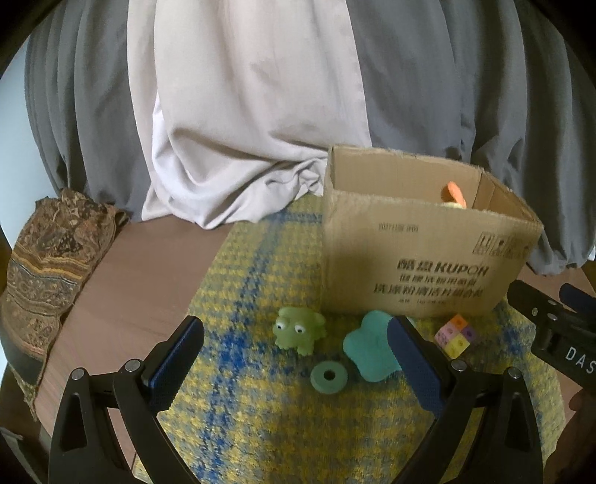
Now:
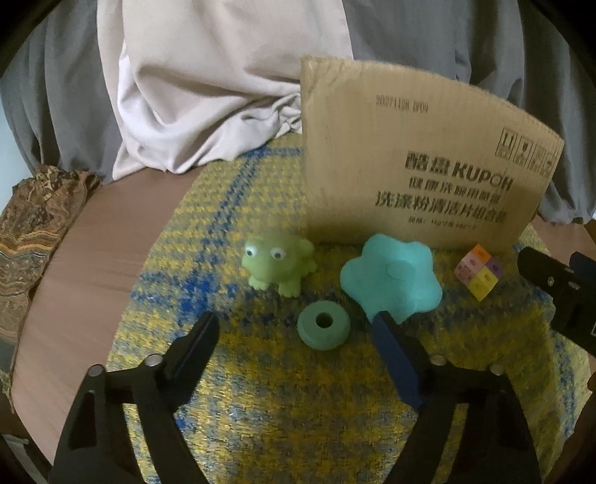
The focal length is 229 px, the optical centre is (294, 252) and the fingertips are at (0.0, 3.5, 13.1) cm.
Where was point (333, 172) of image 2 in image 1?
[343, 271]
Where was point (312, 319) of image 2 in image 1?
[321, 373]
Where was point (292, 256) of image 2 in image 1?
[309, 330]
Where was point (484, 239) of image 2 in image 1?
[464, 308]
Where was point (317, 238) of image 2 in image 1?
[328, 309]
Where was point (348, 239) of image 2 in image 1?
[351, 312]
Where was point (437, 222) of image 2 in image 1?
[422, 301]
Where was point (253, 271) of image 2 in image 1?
[281, 339]
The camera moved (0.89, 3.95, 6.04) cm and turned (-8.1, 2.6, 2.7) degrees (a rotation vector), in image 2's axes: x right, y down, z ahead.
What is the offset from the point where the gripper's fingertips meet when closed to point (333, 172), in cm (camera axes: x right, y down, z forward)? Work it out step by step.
Same point in image 1: (343, 271)
Lens distortion: too large to triangulate
Depth ~ 14.4 cm
Right of the camera ~ 2.6 cm
Down from the camera ~ -5.4 cm
From the fingertips = (right, down, depth) - fingertips = (2.6, -5.4, 14.4) - (0.0, 3.5, 13.1) = (2.6, -8.9, 1.3) cm
Between the fingers? no
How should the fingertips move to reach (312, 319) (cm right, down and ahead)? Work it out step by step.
Same point in image 1: (321, 373)
Lens distortion: too large to triangulate
Depth ~ 14.2 cm
Right of the camera = (x - centre x) * depth / focal length = (312 - 294) * 14.2 / 229 = 1.1 cm
Down from the camera = (y - centre y) * depth / focal length = (319 - 252) * 14.2 / 229 = 4.2 cm
From the fingertips = (right, down, depth) - fingertips = (1.1, 4.2, 14.2) - (0.0, 3.5, 13.1) = (1.1, 0.7, 1.1) cm
Between the fingers? maybe
